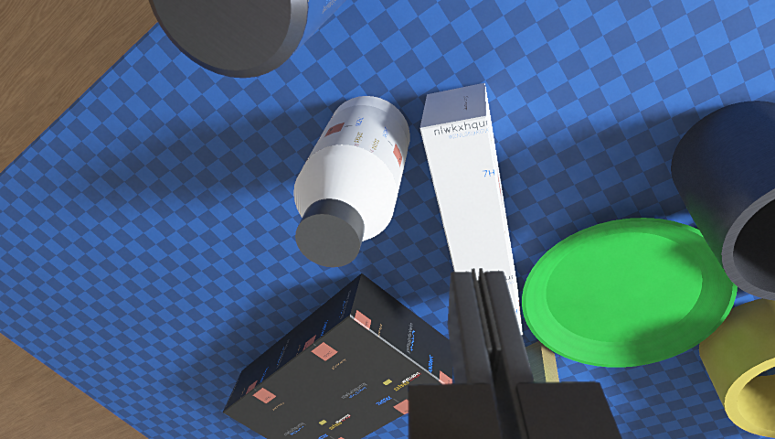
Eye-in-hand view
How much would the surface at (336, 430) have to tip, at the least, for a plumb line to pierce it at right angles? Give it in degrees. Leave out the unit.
0
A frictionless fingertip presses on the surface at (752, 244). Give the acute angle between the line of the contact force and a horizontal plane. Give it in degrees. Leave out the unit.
1
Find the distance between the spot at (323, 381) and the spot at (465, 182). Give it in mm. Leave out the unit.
211
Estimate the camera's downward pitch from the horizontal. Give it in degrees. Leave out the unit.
55
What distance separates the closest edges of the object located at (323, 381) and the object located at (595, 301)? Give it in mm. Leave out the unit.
65
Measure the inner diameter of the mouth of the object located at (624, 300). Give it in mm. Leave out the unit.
133
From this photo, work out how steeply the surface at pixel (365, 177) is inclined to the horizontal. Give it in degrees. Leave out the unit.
60
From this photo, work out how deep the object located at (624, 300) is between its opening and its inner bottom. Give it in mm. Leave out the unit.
9
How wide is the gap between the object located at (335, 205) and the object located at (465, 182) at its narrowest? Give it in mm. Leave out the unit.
16
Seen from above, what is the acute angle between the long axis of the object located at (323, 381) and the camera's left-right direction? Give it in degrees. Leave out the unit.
48
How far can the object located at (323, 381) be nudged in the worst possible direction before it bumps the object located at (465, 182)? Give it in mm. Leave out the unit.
50
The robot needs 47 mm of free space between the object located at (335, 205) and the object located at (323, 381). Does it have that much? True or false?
True
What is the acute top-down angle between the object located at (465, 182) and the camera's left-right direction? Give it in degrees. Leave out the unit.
75
